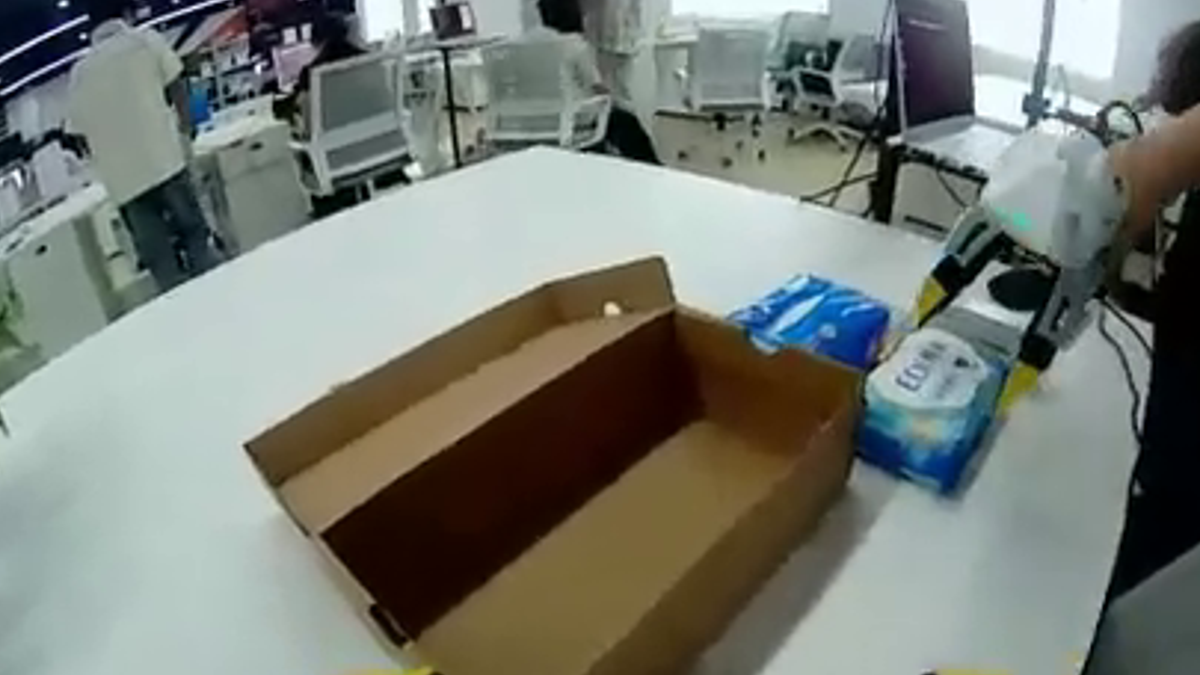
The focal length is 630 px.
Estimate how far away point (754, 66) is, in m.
3.53
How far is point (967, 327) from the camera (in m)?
0.51
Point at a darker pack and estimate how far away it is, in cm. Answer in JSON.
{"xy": [819, 315], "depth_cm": 49.5}
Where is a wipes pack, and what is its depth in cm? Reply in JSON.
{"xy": [931, 407], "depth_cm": 40.1}
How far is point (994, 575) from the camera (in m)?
0.35
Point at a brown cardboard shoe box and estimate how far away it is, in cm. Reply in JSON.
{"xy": [576, 472], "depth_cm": 41.3}
